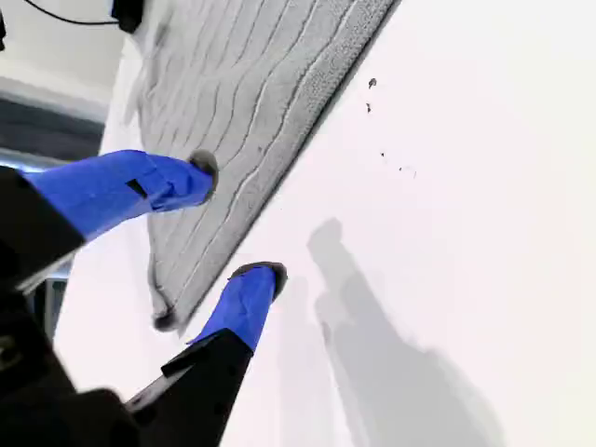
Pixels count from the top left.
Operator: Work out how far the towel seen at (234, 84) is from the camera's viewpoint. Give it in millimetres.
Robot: 230
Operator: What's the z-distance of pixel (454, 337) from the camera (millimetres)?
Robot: 105
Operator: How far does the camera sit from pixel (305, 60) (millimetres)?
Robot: 172
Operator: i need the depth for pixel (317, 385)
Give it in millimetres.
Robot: 142
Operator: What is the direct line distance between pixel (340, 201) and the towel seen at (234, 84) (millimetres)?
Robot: 119
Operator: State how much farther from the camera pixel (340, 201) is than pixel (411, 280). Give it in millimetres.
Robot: 29
